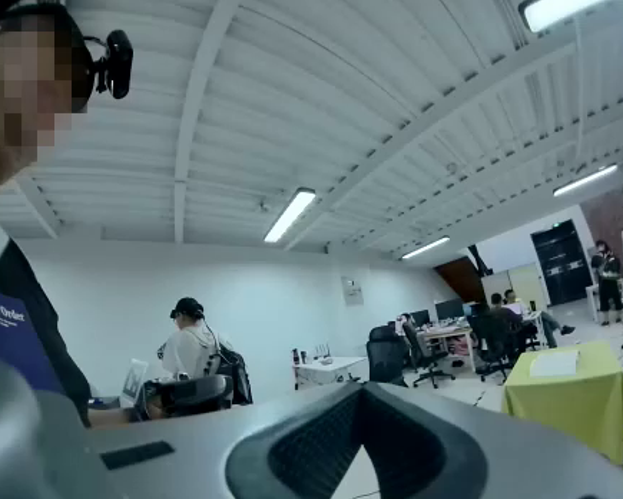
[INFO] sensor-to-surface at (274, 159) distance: 2.29 metres
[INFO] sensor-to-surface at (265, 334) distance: 3.27 metres
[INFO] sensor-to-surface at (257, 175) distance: 2.50 metres
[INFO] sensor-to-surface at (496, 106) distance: 1.48 metres
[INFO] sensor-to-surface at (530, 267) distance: 4.27 metres
